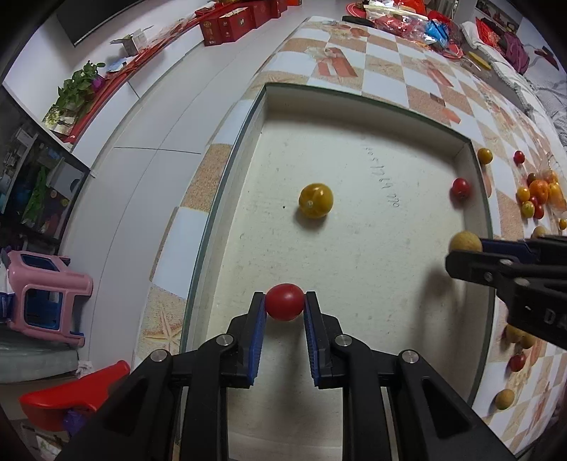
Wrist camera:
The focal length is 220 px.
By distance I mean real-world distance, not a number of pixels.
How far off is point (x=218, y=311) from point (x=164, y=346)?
around 0.055 meters

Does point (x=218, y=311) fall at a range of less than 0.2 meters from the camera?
yes

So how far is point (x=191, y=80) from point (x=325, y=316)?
around 1.568 meters

